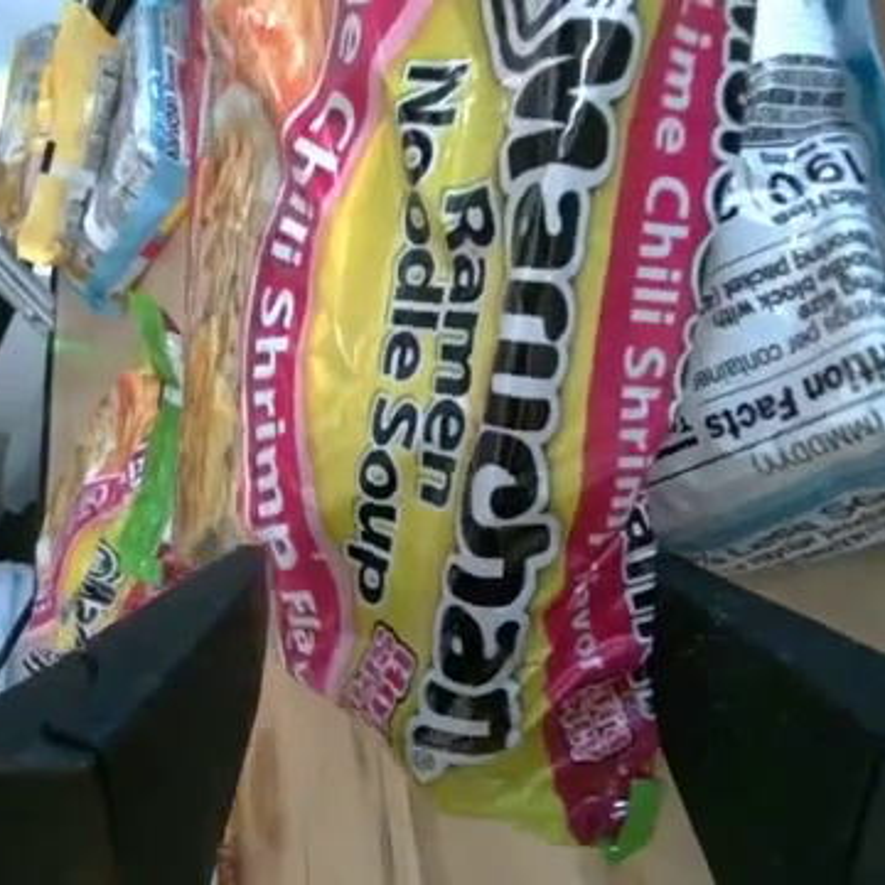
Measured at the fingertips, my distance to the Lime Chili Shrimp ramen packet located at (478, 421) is 35mm.
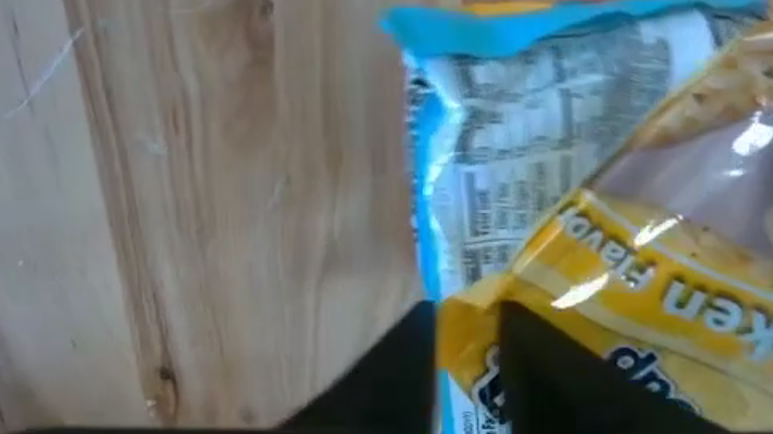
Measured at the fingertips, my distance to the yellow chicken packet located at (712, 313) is 46mm.
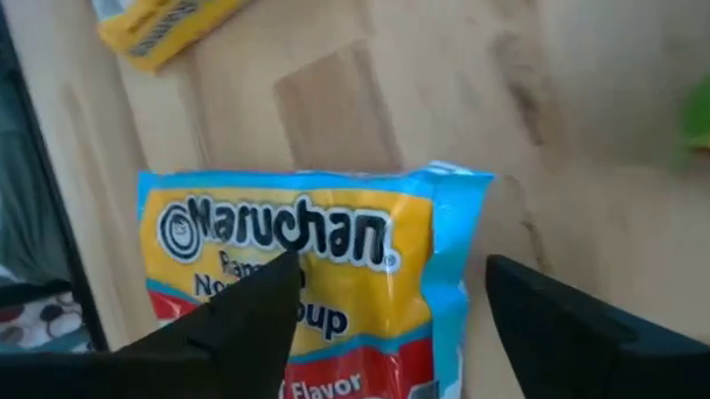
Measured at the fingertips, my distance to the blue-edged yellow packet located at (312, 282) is 24mm.
